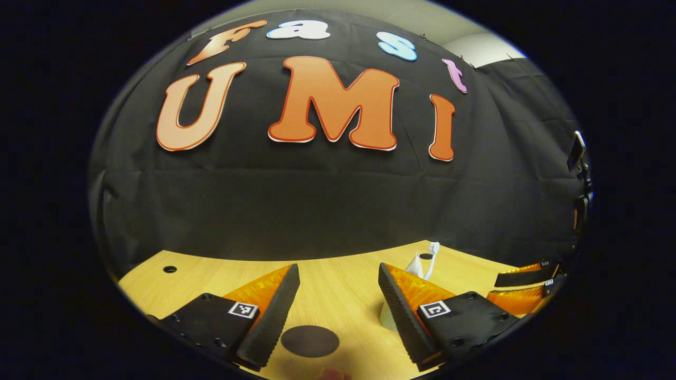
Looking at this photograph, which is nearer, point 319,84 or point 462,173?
point 319,84

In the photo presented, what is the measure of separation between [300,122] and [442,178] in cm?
55.9

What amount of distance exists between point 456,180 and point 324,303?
70.6 centimetres

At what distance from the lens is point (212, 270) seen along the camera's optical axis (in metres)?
0.349

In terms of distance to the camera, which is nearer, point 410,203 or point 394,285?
point 394,285

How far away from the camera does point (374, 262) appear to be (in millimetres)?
510

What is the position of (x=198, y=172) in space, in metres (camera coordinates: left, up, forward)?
(0.383, 0.066, 0.339)

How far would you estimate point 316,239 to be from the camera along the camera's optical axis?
0.489 meters

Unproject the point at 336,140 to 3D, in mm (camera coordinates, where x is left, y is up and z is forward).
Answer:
(7, 167, 437)

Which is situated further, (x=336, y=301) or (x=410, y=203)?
(x=410, y=203)

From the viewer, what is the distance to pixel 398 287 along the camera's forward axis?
3.82 inches

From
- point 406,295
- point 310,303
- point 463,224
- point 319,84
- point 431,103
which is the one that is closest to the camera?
point 406,295

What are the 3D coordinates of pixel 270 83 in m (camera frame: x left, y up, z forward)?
(0.187, 0.343, 0.337)

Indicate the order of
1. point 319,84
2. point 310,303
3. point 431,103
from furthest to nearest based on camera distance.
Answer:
point 431,103, point 319,84, point 310,303

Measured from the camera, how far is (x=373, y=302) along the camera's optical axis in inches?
12.29

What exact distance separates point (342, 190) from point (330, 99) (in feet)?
0.971

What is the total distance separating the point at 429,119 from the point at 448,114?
15.0cm

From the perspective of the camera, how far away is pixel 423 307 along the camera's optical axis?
0.064m

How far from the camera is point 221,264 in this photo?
39.5 cm

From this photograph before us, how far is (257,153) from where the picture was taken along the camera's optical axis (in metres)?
0.384

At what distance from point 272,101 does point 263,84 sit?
7.2cm

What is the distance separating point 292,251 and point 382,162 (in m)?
0.414

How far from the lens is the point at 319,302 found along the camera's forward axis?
1.017 feet
